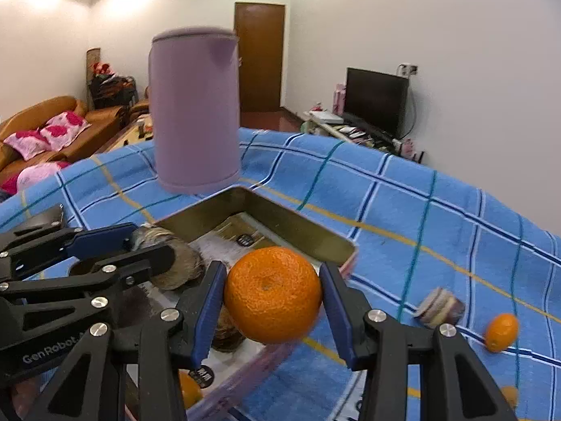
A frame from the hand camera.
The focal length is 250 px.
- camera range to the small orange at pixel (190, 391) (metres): 0.10
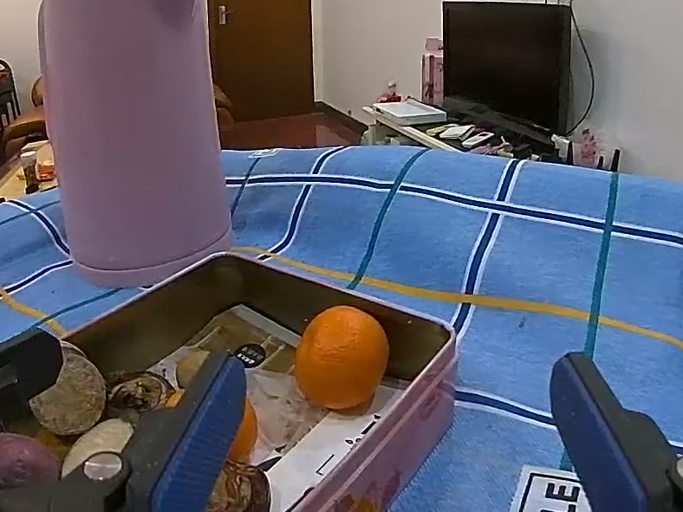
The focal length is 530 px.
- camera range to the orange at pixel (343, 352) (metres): 0.22
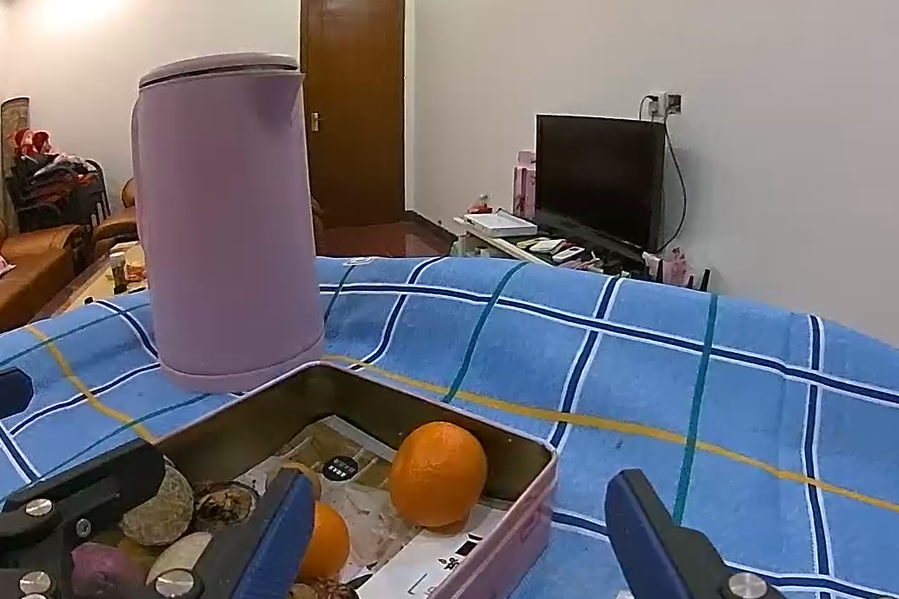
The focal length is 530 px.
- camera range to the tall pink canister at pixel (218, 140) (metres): 0.29
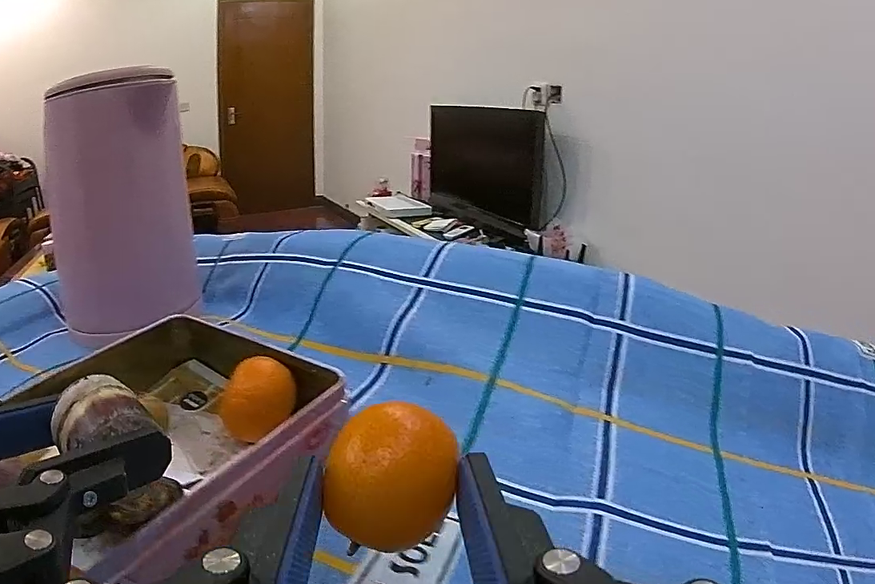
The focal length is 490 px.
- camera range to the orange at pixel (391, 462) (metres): 0.11
